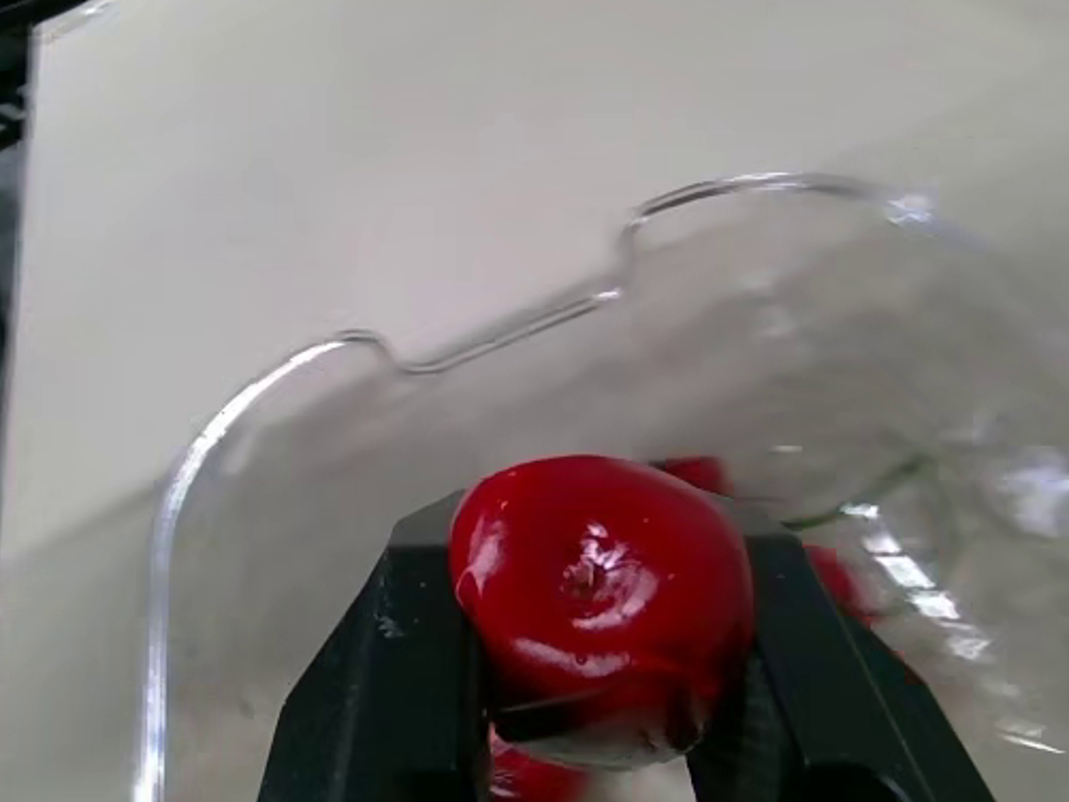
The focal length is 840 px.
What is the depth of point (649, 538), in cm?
6.7
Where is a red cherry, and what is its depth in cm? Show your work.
Position in the image: (602, 574)
Endpoints: (601, 457), (601, 764)
Size in the image = 764 - 457 = 307 px
Real size: about 2.6 cm
Depth = focal length * real size / size in the image = 840 * 2.6 / 307 = 7.1 cm
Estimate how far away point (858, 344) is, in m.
0.205
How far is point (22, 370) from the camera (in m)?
0.310
